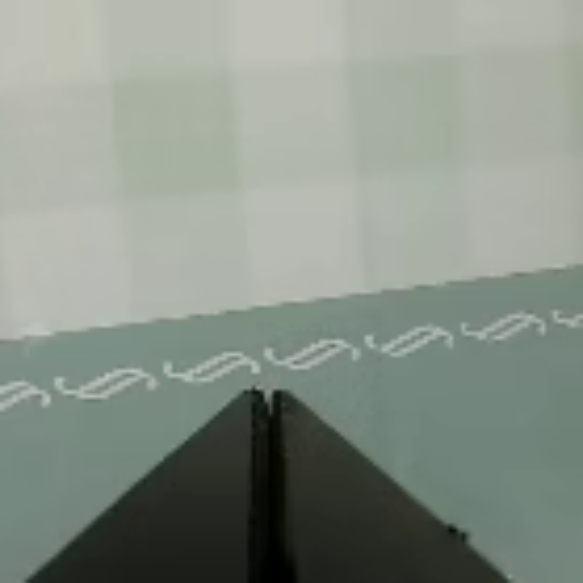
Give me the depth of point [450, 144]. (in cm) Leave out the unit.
33.8
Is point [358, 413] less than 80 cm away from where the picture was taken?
Yes.
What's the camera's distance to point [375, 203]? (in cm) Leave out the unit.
33.6
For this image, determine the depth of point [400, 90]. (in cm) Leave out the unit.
33.1
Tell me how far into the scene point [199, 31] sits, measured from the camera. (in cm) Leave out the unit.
31.5
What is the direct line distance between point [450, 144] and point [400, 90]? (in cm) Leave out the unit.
2.5
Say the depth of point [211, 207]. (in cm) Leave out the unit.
32.4
